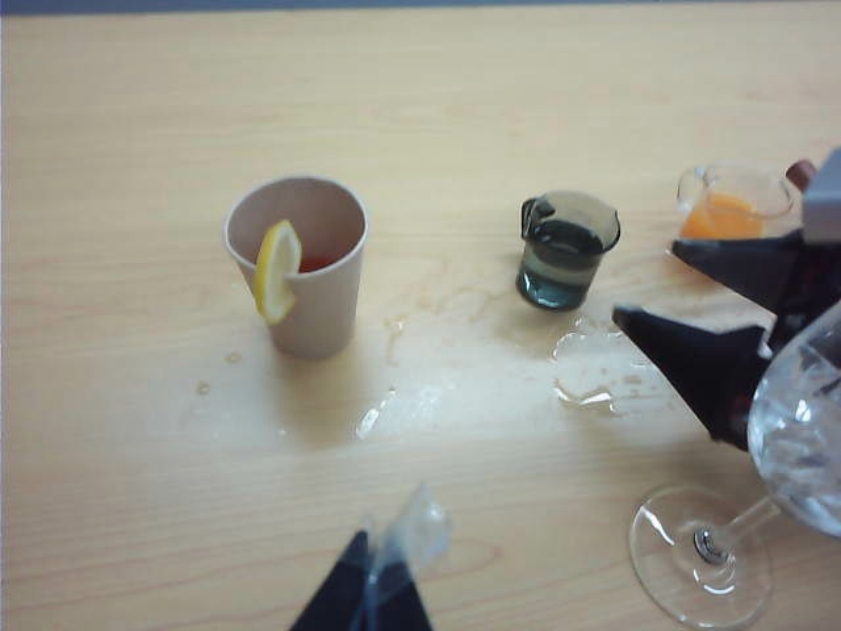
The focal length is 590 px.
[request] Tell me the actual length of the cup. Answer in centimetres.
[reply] 8.1
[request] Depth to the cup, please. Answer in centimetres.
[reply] 37.1
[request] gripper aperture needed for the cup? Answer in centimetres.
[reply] 5.2
